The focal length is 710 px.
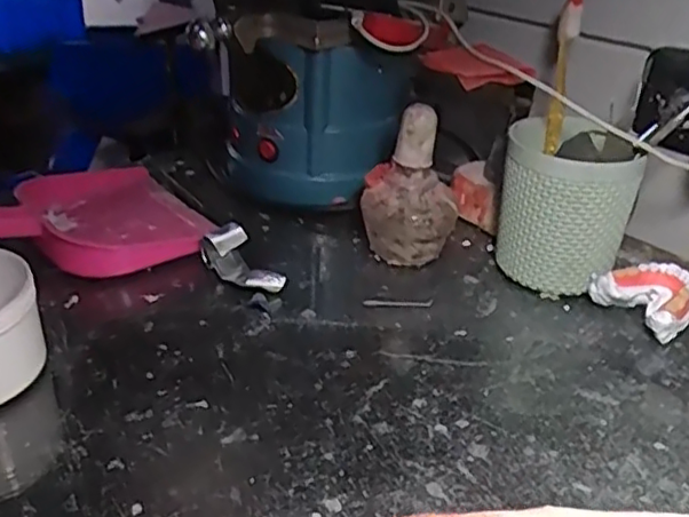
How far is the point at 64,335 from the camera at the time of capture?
1.503 ft

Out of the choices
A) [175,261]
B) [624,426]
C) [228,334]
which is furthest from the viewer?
[175,261]

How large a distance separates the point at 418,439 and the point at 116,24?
0.957 meters

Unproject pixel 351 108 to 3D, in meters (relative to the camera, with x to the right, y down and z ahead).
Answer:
(0.006, -0.124, 0.587)

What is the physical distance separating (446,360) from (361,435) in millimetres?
91

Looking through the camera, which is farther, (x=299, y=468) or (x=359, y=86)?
(x=359, y=86)

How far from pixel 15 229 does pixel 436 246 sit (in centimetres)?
31.7

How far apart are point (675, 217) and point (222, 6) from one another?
0.413 m

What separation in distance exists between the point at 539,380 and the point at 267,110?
0.308 m

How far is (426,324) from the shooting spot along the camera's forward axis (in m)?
0.491

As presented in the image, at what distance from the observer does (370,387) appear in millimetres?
432

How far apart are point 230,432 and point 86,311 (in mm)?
165

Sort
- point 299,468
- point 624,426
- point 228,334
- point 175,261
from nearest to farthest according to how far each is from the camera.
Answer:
point 299,468 < point 624,426 < point 228,334 < point 175,261

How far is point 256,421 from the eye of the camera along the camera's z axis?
1.313 feet

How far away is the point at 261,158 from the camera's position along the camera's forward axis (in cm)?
61.8

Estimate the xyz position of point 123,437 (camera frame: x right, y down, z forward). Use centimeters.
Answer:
(-12.0, 9.7, 38.5)

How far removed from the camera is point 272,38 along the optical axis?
56.2 centimetres

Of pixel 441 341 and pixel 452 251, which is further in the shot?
pixel 452 251

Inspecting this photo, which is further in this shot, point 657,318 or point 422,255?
point 422,255

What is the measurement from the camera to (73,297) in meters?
0.497

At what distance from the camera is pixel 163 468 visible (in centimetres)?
37.3

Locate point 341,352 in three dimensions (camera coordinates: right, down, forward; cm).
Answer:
(-0.2, 6.1, 45.8)

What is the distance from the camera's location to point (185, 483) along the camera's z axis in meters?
0.360
